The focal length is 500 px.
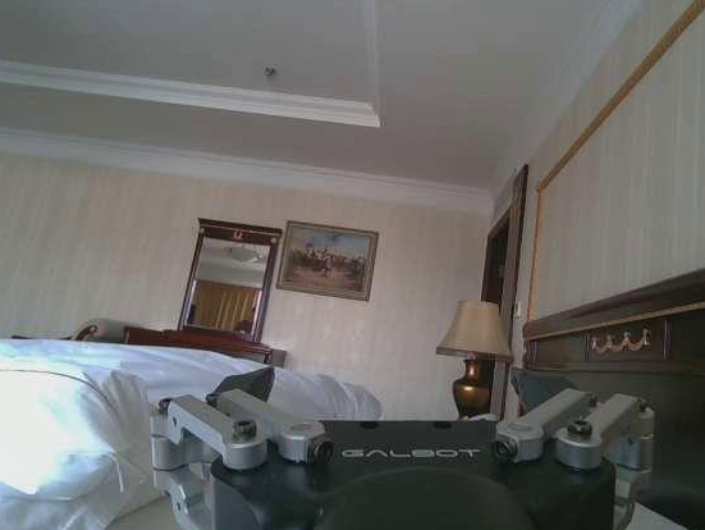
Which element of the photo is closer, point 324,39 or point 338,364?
point 324,39

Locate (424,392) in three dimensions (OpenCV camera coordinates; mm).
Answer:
(554, 981, 3859)

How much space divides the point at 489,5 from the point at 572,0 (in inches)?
13.10

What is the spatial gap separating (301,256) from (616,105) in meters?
2.808

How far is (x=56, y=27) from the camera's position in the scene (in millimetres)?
2993

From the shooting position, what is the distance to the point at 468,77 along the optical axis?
2.644 m

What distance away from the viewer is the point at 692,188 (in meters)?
1.160

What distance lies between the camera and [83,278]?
423.7 cm

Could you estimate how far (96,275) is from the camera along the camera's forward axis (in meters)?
4.236

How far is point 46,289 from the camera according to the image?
4.235 m

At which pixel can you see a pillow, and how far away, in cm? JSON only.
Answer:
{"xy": [41, 446], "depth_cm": 62.4}

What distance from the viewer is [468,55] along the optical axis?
8.076 ft

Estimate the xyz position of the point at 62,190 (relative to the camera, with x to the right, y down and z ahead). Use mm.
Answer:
(-2512, -650, 4395)

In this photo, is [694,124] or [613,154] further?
[613,154]

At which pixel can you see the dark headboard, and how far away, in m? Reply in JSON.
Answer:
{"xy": [682, 373], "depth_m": 1.045}

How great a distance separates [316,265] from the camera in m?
4.116

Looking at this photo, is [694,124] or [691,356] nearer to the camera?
[691,356]

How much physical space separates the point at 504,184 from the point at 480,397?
1.721m

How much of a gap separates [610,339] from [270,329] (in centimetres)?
301.0
